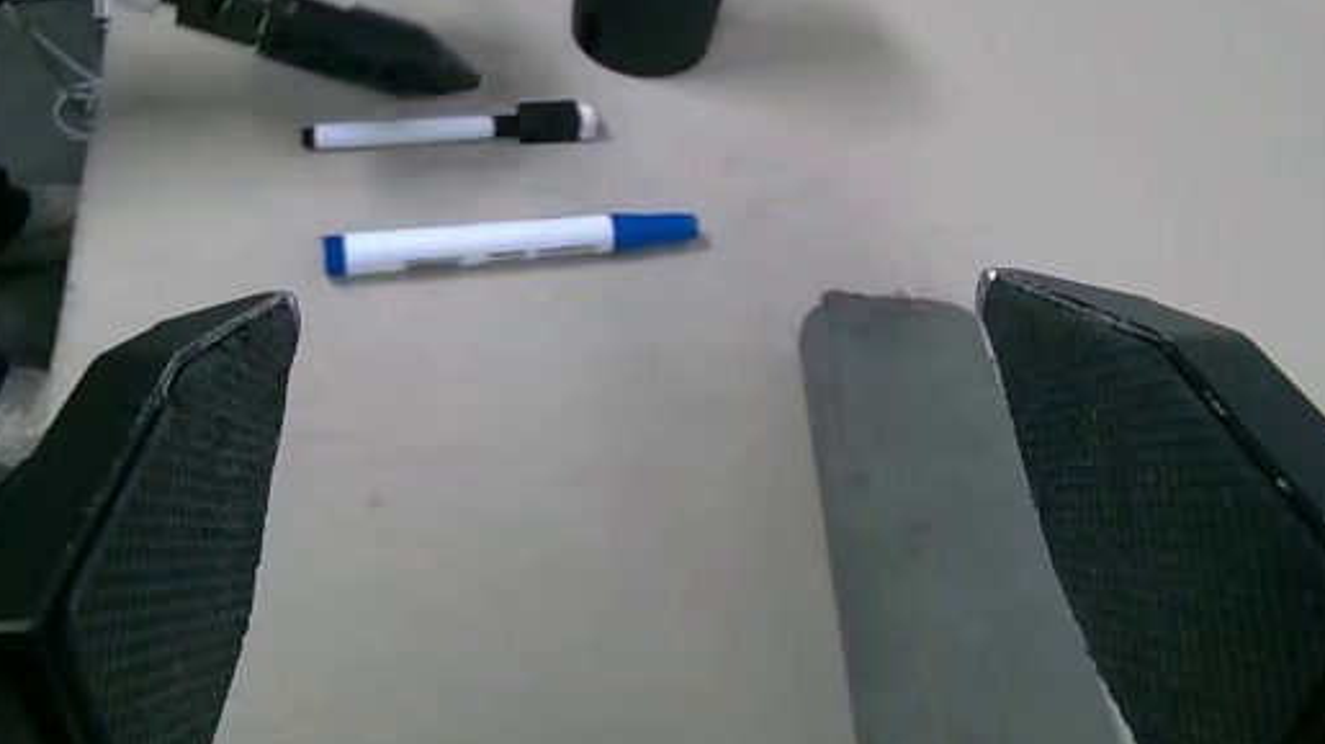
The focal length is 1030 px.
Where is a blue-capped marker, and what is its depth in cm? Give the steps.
Location: (358, 253)
Opposite edges: (324, 256), (699, 228)
Apparent size = sqrt((699 - 324)^2 + (256 - 228)^2) = 376 px
Actual size: about 12.6 cm
Depth = focal length * actual size / apparent size = 1030 * 12.6 / 376 = 34.5 cm
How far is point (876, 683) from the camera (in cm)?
23.6
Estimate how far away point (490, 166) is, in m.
0.378
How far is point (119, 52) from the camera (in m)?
0.409
